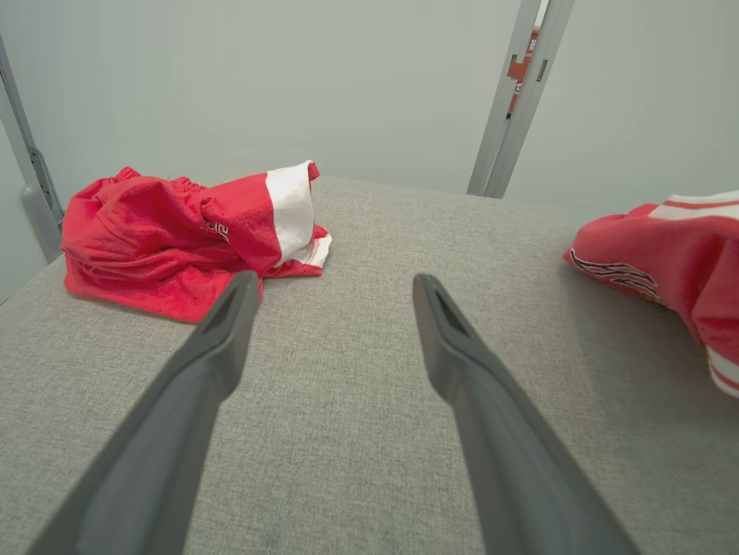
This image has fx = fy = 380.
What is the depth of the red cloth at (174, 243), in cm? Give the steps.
True size ~ 19.2 cm
Edge pixels: (62, 248), (330, 238)
Apparent size = sqrt((330 - 62)**2 + (248 - 238)**2) = 268 px
Distance from the camera = focal length * true size / apparent size = 380 * 19.2 / 268 = 27.2 cm
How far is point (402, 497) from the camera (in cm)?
17.6
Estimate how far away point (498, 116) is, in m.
0.677
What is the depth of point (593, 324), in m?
0.265
